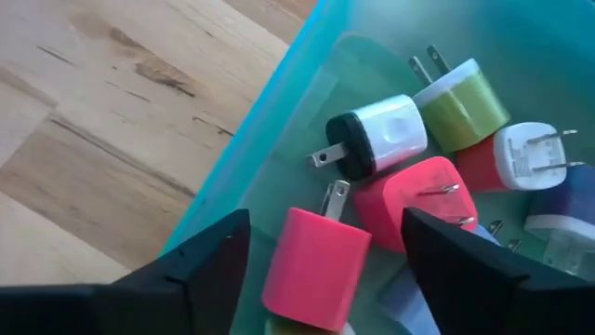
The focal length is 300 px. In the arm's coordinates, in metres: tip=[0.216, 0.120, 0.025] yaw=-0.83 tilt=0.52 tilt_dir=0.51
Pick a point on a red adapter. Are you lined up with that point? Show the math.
Red adapter: at (317, 264)
Where the gripper would land: (331, 217)
Error right in the image ≈ -0.005 m
Error up in the image ≈ -0.017 m
Image right, in the arm's axes = (cos(yaw), sin(yaw)) = (cos(-0.83), sin(-0.83)) = (0.675, -0.738)
Image up, in the arm's axes = (-sin(yaw), cos(yaw)) = (0.738, 0.675)
Move = error right * image right + error up * image up = -0.005 * (0.675, -0.738) + (-0.017) * (0.738, 0.675) = (-0.016, -0.008) m
New position = tip + move = (0.216, 0.120) + (-0.016, -0.008) = (0.200, 0.112) m
Length of the move = sqrt((-0.016)^2 + (-0.008)^2) = 0.018 m
Lined up (within 0.02 m)? 0.018 < 0.02, so yes
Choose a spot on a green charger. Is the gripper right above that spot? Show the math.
Green charger: at (466, 114)
Where the gripper would land: (331, 217)
Error right in the image ≈ 0.069 m
Error up in the image ≈ 0.047 m
Image right, in the arm's axes = (cos(yaw), sin(yaw)) = (cos(-0.83), sin(-0.83)) = (0.675, -0.738)
Image up, in the arm's axes = (-sin(yaw), cos(yaw)) = (0.738, 0.675)
Move = error right * image right + error up * image up = 0.069 * (0.675, -0.738) + 0.047 * (0.738, 0.675) = (0.081, -0.019) m
New position = tip + move = (0.216, 0.120) + (0.081, -0.019) = (0.297, 0.101) m
Length of the move = sqrt(0.081^2 + (-0.019)^2) = 0.083 m
Lined up (within 0.02 m)? 0.083 >= 0.02, so no
